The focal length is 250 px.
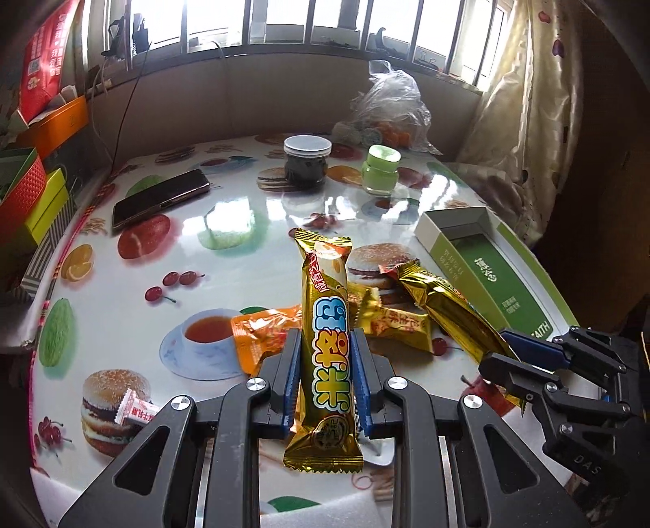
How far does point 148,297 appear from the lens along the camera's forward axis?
0.683ft

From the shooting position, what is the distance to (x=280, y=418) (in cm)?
6.9

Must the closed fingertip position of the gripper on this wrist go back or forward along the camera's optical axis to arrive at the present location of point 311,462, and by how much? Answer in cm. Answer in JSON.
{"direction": "back", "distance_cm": 4.6}

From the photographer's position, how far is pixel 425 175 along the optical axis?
1.429ft

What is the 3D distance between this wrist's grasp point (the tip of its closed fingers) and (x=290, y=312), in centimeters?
8.8

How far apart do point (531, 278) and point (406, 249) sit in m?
0.20

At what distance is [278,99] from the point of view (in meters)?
0.47

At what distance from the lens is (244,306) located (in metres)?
0.22

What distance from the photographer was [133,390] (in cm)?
14.6

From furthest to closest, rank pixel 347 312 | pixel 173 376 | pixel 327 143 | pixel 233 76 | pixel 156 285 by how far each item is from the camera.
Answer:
pixel 233 76 > pixel 327 143 > pixel 156 285 > pixel 173 376 > pixel 347 312

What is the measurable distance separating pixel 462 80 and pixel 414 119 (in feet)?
1.33

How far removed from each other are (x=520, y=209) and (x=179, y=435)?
855mm

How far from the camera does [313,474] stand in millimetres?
136

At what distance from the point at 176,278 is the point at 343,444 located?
0.733 feet

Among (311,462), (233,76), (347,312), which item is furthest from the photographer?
(233,76)

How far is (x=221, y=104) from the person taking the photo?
43.1 centimetres

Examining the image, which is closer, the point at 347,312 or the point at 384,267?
the point at 347,312

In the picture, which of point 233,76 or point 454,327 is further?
point 233,76

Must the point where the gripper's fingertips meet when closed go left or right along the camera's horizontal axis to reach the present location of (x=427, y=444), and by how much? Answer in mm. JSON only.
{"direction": "right", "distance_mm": 28}

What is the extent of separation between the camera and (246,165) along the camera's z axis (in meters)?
0.39

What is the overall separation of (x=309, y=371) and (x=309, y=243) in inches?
2.98

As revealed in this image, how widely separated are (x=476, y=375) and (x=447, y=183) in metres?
0.37

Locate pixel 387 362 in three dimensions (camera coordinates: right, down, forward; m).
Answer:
(0.025, 0.035, 0.092)

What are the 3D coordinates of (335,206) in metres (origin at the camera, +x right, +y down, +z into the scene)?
(0.017, -0.090, 0.330)

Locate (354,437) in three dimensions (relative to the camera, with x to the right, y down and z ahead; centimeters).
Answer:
(1.4, 7.2, 9.2)

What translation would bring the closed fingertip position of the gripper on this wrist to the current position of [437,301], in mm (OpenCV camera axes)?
(68, -18, 5)
